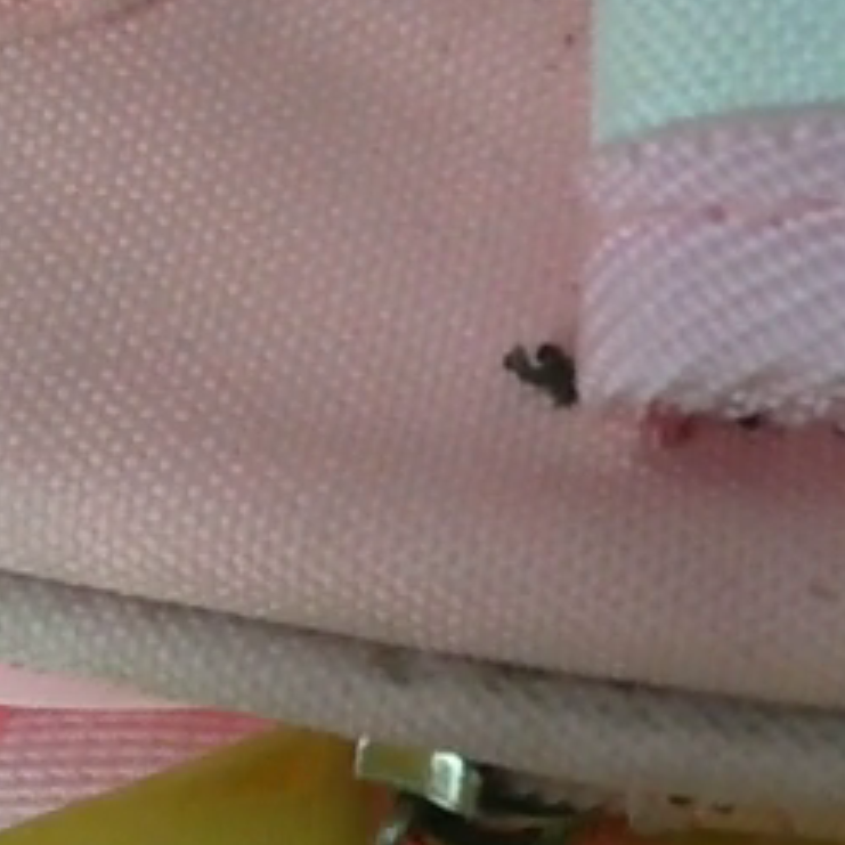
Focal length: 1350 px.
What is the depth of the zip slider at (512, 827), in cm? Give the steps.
Real size ~ 1.2 cm
Opposite edges: (377, 834), (592, 823)
Size in the image = sqrt((592 - 377)**2 + (834 - 823)**2) = 215 px
Depth = focal length * real size / size in the image = 1350 * 1.2 / 215 = 7.5 cm
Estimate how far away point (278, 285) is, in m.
0.072
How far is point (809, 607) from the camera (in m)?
0.066
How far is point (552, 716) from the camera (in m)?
0.068
